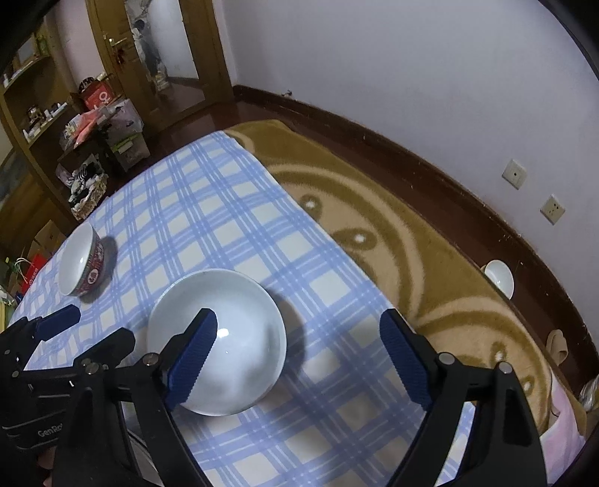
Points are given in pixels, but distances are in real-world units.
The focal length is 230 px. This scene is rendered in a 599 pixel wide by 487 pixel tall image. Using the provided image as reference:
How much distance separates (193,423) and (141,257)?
0.677 feet

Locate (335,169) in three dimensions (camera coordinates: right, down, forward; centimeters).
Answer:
(5.2, -11.3, 31.3)

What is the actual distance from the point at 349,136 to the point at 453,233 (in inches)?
28.34

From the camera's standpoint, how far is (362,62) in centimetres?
72.5

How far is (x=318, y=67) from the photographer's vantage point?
3.039 feet

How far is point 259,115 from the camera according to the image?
1421 millimetres

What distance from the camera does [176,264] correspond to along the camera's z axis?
235 mm

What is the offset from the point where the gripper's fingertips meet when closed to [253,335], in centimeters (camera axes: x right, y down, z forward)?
(-3.8, 3.5, 4.9)

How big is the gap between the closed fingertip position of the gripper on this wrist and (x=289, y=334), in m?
0.072

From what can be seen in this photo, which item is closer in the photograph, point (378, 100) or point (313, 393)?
point (313, 393)

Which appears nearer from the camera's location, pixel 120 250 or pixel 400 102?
pixel 120 250

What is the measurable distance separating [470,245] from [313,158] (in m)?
0.758

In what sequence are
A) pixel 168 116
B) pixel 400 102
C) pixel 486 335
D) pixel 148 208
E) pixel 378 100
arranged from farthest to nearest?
pixel 168 116 → pixel 378 100 → pixel 400 102 → pixel 148 208 → pixel 486 335

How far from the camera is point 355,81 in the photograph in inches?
32.89

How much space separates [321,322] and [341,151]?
105.0cm

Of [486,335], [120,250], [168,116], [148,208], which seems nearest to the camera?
[486,335]

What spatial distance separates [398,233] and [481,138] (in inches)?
28.25

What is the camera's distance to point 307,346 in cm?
18.3

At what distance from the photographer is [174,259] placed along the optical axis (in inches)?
9.39

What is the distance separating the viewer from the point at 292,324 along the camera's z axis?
0.195 metres

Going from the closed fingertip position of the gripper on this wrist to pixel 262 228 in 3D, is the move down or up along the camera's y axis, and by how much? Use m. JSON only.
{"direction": "up", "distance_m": 0.059}

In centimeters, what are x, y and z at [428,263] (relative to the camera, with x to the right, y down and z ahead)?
(14.4, 1.6, 22.7)

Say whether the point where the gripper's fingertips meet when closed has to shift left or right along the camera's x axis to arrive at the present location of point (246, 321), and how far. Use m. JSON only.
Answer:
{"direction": "left", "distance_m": 0.045}

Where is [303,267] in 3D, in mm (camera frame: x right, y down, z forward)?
(5, 18, 224)

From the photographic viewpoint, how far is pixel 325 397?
0.157m

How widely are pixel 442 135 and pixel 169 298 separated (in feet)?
3.192

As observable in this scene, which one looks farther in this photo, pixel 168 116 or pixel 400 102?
pixel 168 116
